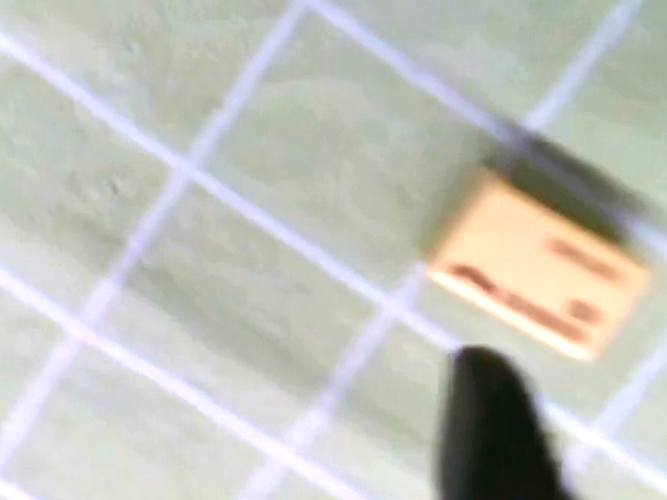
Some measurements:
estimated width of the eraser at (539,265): 2.3 cm.
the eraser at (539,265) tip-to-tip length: 3.9 cm.
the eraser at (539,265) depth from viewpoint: 18.4 cm.
